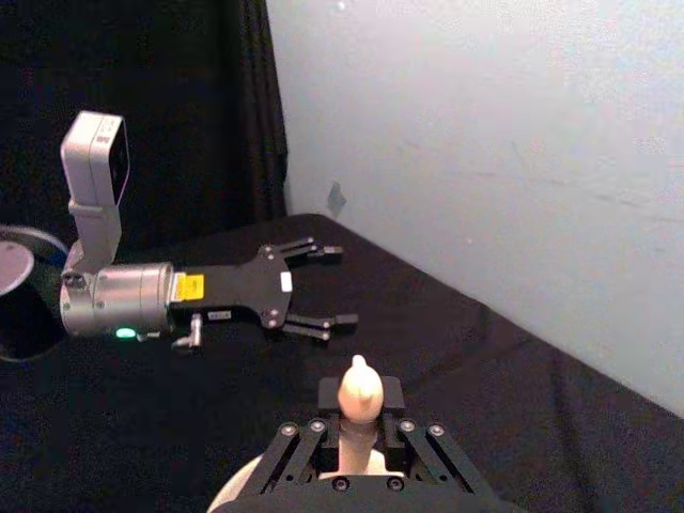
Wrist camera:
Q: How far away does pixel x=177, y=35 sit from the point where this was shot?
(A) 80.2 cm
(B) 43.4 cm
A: (A)
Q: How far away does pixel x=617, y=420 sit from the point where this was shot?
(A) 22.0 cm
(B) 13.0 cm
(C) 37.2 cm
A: (C)
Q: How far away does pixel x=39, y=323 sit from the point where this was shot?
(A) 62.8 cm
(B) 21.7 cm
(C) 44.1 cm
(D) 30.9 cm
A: (D)
